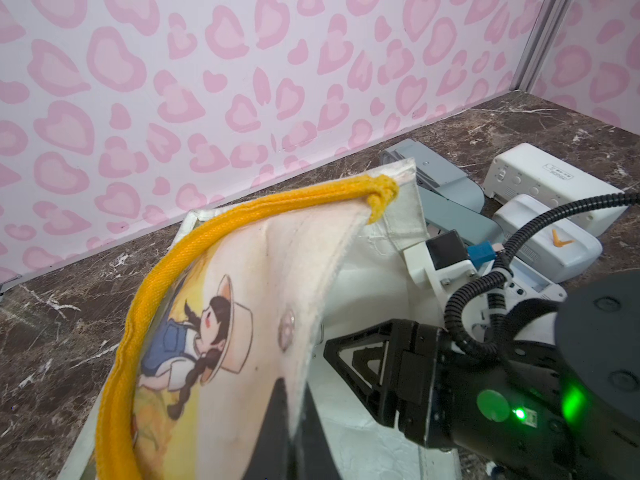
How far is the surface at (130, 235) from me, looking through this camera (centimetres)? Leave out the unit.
48.0
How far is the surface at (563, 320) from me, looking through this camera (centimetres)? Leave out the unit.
11.4
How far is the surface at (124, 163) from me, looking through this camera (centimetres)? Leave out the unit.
42.2
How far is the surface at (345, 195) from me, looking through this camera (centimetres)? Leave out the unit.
12.1
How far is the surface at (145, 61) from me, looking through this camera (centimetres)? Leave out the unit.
35.8
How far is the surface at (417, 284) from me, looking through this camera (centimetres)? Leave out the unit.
26.0
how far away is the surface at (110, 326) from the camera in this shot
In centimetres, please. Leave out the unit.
36.4
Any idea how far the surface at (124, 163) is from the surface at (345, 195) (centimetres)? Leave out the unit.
46.9
